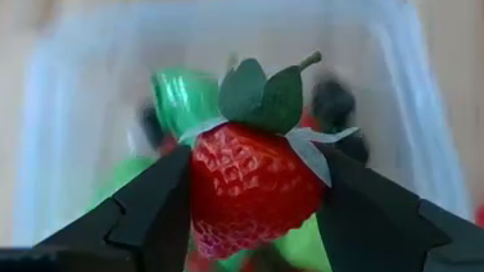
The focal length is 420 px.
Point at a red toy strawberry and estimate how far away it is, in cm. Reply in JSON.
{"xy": [257, 187], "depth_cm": 8.7}
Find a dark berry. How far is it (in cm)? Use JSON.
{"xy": [334, 99], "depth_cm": 23.2}
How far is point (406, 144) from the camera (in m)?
0.23
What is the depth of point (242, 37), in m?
0.27
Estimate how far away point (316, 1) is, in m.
0.28
